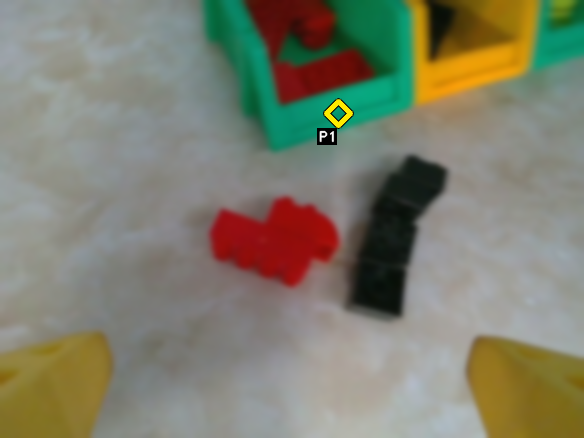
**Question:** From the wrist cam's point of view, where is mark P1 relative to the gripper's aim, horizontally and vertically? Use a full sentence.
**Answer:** To center mark P1 on the tool axis, the gripper moves 1.4 in to the right and 1.1 in up.

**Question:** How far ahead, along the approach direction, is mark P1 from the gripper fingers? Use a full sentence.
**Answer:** The forward offset of mark P1 from the gripper's fingertips along the approach axis is 7.8 in.

